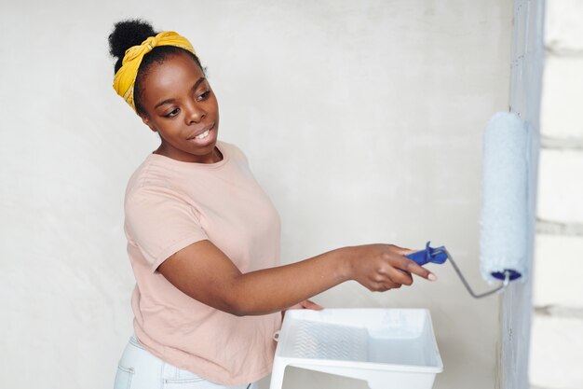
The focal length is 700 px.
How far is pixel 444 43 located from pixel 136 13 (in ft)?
3.09

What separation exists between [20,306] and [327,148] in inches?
46.7

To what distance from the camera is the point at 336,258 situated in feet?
3.68

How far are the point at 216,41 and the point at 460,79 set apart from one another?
0.73 metres

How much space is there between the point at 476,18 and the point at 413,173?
462mm

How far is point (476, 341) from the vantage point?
6.78ft

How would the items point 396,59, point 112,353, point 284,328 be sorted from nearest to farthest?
point 284,328 → point 396,59 → point 112,353

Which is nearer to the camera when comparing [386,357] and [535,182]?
[535,182]

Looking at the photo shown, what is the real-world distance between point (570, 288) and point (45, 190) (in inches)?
75.5

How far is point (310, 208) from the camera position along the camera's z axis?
2133mm

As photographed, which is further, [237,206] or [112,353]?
[112,353]

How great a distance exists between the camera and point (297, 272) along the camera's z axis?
1.15 meters

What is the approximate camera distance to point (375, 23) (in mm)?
2012

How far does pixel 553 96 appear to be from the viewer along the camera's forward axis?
28.7 inches

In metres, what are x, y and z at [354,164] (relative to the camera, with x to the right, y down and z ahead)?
(0.19, -0.09, 2.08)

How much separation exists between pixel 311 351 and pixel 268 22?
1.05m

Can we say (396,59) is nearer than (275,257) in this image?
No

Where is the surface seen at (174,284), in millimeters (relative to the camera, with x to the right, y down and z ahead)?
(-212, 162, 1278)

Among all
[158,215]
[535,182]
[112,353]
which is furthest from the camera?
[112,353]

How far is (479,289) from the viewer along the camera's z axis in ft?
6.60

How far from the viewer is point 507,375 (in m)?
1.26

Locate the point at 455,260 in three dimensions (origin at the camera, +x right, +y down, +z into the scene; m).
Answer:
(0.48, 0.19, 2.04)

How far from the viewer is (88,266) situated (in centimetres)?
232
